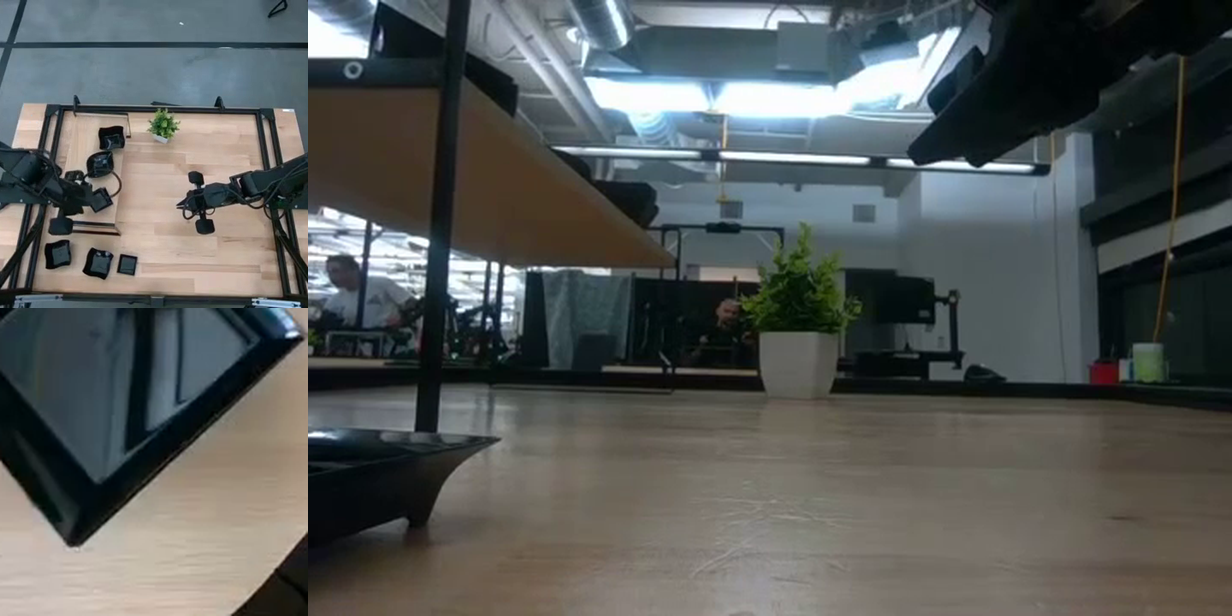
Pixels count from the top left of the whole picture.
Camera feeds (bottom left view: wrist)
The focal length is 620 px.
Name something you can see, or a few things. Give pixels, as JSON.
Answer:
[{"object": "square plate", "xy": [96, 332]}]

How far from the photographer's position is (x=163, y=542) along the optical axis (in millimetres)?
172

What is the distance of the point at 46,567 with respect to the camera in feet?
0.569

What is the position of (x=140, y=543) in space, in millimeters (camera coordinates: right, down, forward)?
(-3, 22, 172)

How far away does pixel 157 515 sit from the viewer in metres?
0.171

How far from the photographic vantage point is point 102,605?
0.174 metres

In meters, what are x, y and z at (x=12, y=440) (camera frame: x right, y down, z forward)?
(-0.032, -0.005, 0.154)

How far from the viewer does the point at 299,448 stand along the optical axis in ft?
0.549

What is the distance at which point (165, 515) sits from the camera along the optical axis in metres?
0.171

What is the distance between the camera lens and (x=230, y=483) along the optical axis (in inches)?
6.66

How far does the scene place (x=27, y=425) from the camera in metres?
0.155
